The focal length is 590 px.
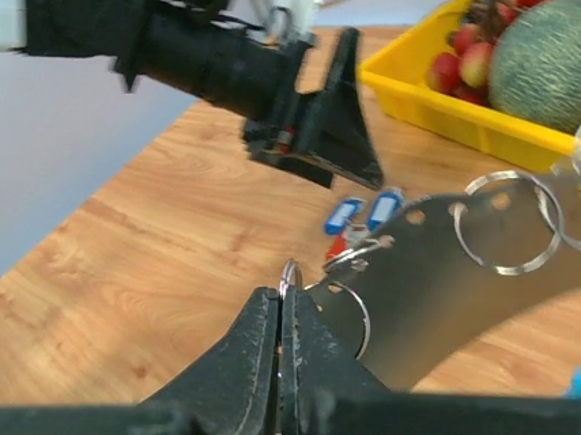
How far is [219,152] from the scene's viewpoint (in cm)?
77.1

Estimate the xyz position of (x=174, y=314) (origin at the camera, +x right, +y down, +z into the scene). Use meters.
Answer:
(-0.114, 0.096, 0.572)

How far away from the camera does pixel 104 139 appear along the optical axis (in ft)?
2.87

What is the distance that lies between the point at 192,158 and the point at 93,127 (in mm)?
180

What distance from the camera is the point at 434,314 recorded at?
15.6 cm

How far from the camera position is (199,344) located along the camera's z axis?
529mm

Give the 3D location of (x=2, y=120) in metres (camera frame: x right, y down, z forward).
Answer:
(-0.385, -0.130, 0.770)

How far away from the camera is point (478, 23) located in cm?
60.8

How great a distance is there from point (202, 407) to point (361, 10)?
895mm

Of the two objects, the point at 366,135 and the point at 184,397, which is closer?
the point at 184,397

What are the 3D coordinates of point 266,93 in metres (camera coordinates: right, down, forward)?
(-0.018, -0.092, 0.436)

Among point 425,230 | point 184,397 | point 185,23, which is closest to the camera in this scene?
point 184,397

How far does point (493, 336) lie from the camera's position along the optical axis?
42.0 centimetres

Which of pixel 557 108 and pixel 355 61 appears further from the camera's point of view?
pixel 557 108

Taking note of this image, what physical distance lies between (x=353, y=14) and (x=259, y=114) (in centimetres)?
53.4

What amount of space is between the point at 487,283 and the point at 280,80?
30.9 cm

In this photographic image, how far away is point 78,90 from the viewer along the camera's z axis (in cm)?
83.5

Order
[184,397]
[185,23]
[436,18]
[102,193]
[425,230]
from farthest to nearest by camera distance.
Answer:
1. [102,193]
2. [436,18]
3. [185,23]
4. [425,230]
5. [184,397]

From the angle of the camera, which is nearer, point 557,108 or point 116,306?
point 557,108

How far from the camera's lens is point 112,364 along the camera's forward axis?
1.817ft

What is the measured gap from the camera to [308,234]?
0.58 meters

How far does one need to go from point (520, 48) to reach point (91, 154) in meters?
0.62

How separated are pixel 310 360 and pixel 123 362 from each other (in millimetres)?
498
